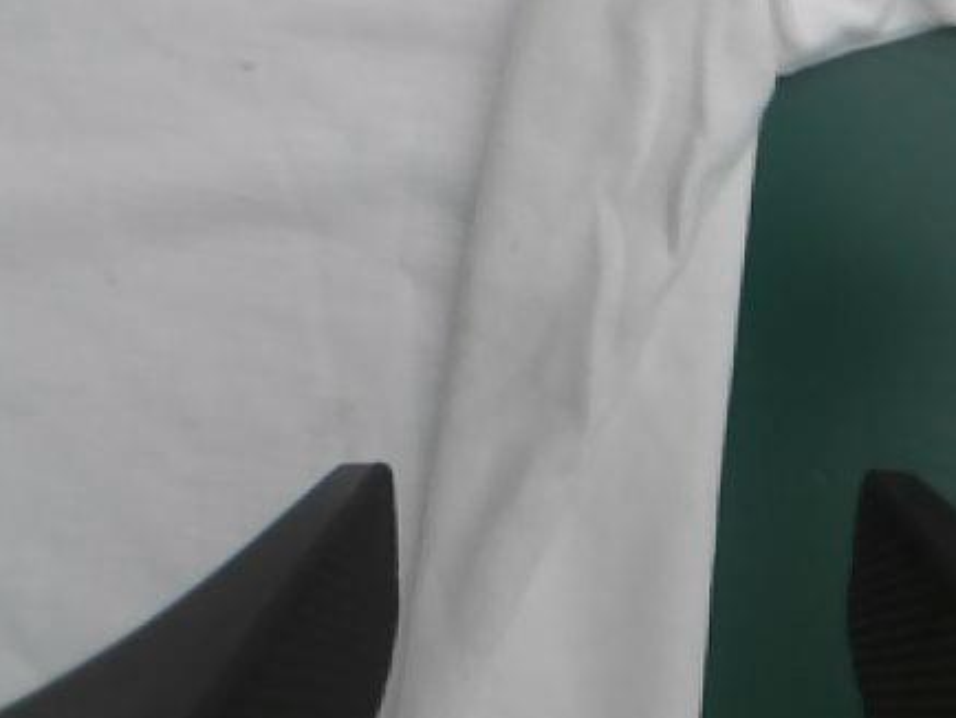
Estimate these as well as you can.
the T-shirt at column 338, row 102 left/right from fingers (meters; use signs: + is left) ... 0.053
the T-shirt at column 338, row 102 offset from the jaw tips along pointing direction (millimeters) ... 98
